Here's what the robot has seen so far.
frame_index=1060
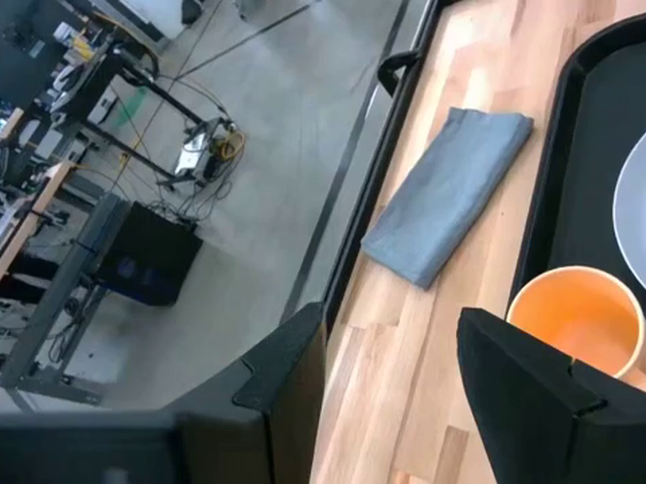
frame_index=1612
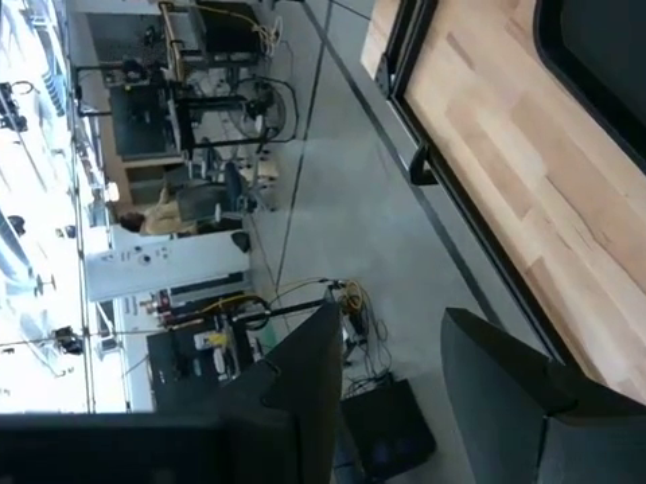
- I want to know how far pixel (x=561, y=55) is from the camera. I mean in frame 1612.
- Approximately 464 millimeters.
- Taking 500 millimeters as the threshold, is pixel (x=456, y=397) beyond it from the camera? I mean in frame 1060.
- Nope
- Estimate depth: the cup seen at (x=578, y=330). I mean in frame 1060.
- Estimated at 341 millimeters.
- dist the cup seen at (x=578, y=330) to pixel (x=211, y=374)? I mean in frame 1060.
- That's roughly 2049 millimeters.
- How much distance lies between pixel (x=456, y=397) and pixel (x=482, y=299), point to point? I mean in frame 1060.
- About 101 millimeters.
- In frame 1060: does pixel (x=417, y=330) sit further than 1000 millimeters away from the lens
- Nope
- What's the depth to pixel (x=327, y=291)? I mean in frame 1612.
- Somewhere near 3530 millimeters.
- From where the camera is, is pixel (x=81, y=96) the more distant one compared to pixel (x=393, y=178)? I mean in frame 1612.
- Yep
